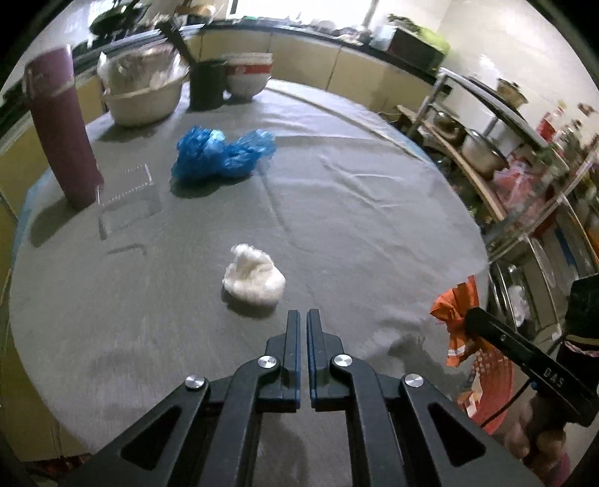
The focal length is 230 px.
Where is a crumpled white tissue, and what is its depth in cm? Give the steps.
Position in the image: (255, 279)
Edges: (226, 268), (285, 285)
Apparent size = √((285 − 226)² + (285 − 268)²) = 61 px
True size ≈ 5.2 cm
Depth = focal length × true size ÷ apparent size = 230 × 5.2 ÷ 61 = 19.6 cm
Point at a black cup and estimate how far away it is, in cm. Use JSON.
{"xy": [208, 84], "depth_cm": 32.5}
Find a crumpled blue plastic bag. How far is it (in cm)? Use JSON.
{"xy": [225, 152], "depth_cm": 23.5}
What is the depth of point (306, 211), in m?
0.272
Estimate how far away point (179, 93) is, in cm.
32.1
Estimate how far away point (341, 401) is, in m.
0.068
